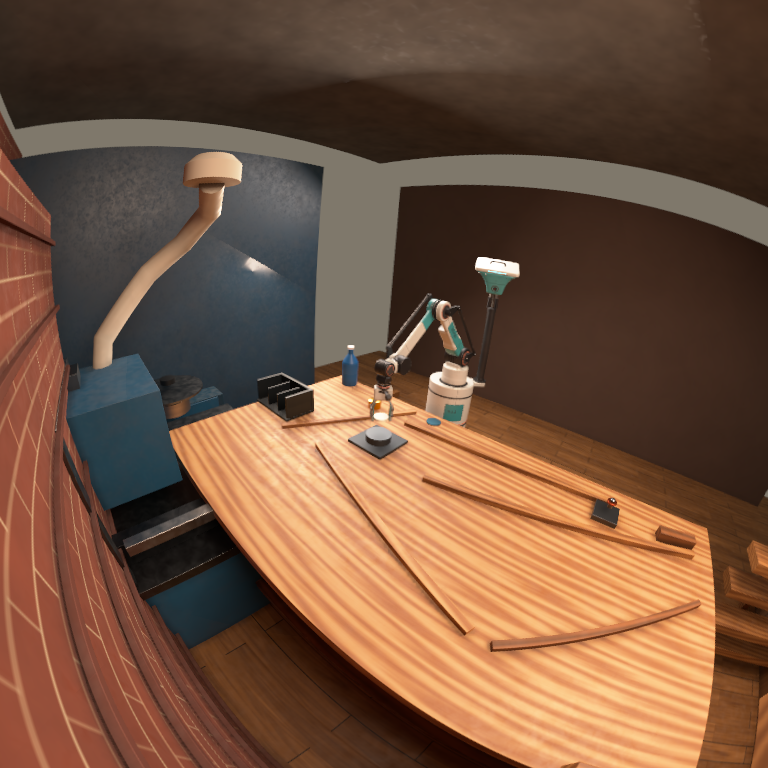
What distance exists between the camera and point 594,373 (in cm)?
324.2

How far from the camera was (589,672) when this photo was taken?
1.771 feet

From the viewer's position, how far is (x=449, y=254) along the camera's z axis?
13.443ft

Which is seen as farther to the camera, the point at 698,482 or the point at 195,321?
the point at 698,482

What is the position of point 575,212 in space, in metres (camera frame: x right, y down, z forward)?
(2.142, -1.918, 2.884)

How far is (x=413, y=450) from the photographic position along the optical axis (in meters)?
1.61

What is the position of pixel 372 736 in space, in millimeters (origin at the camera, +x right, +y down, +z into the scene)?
(-50, 1538, 831)

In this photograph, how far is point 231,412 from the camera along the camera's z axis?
1.79 meters

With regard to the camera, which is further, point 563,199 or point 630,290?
point 563,199

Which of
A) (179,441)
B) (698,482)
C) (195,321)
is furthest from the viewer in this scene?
(698,482)

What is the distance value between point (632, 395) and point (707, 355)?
1.04 m

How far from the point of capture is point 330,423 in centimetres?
178.4

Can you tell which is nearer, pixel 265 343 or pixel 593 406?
pixel 265 343

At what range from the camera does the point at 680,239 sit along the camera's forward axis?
2.17m

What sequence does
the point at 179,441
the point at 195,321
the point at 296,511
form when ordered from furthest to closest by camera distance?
the point at 195,321 > the point at 179,441 > the point at 296,511

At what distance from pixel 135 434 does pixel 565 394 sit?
404.8cm

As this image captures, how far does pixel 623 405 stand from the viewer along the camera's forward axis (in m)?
3.07

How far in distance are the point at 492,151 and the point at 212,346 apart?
3.41 meters

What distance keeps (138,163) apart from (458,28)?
219.2 cm

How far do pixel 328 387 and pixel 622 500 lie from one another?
6.331 feet

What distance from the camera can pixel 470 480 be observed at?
1.41 m

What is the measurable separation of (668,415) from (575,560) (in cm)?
305.1

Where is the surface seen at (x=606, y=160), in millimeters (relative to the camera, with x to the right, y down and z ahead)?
(2116, -2125, 2093)
